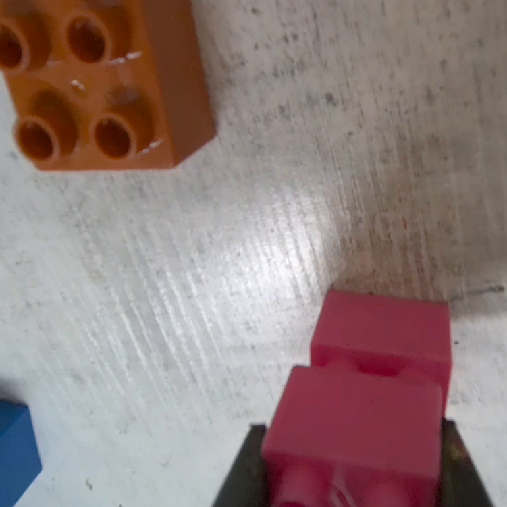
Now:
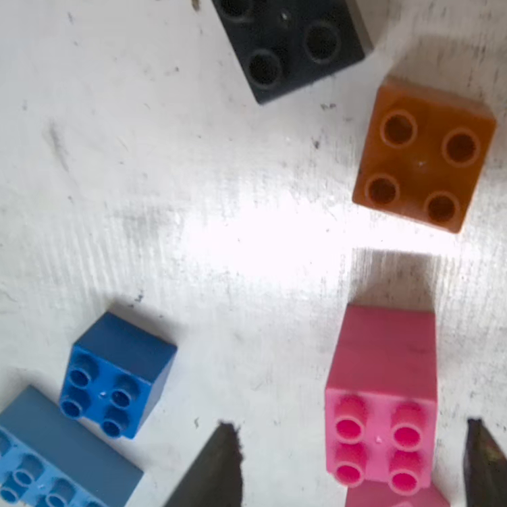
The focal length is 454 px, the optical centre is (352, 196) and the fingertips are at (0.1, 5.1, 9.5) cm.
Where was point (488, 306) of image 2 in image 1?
[319, 256]
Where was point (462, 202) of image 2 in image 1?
[134, 120]
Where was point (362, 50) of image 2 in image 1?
out of view
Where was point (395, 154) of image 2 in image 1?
[24, 85]
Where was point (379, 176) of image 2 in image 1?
[22, 123]
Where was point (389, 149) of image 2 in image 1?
[12, 80]
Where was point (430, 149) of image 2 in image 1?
[60, 59]
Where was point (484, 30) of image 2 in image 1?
out of view
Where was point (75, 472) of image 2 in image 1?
out of view
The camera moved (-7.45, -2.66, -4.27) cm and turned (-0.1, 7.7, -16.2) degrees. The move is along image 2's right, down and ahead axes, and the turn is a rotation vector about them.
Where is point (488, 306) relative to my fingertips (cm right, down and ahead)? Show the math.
Match in image 1: (319, 256)
Lens distortion: small
With the camera's turn undone = (319, 256) rotated by (0.1, -7.7, 16.2) degrees = (242, 236)
Parallax in x = 242 - 488 = -246 px
Pixels from centre = 242 - 352 = -110 px
Depth = (focal length * move right - pixels from centre * move ahead) / parallax = (454 * (-7.45) - (-110) * (-4.27)) / (-246) = (-3382.3 - 469.7) / (-246) = -3852 / (-246) = 15.7 cm
Right of the camera: about 4.7 cm
Down from the camera: about 3.6 cm
From the fingertips = (right, down, depth) - fingertips = (4.7, 3.6, 15.7) - (0.1, 5.1, 9.5) = (4.6, -1.5, 6.2) cm
Would closing now pinch that exact spot? no
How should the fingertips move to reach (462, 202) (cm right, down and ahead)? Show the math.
Match in image 1: (134, 120)
Lens distortion: small
With the camera's turn undone = (134, 120) rotated by (0.1, -7.7, 16.2) degrees = (87, 42)
Parallax in x = 87 - 462 = -375 px
Pixels from centre = 87 - 352 = -265 px
Depth = (focal length * move right - pixels from centre * move ahead) / parallax = (454 * (-7.45) - (-265) * (-4.27)) / (-375) = (-3382.3 - 1131.55) / (-375) = -4513.85 / (-375) = 12.0 cm
Right of the camera = (x - centre x) * depth / focal length = (462 - 352) * 12.0 / 454 = 2.9 cm
Down from the camera = (y - centre y) * depth / focal length = (202 - 196) * 12.0 / 454 = 0.2 cm
From the fingertips = (right, down, depth) - fingertips = (2.9, 0.2, 12.0) - (0.1, 5.1, 9.5) = (2.8, -4.9, 2.5) cm
Would closing now pinch that exact spot? no
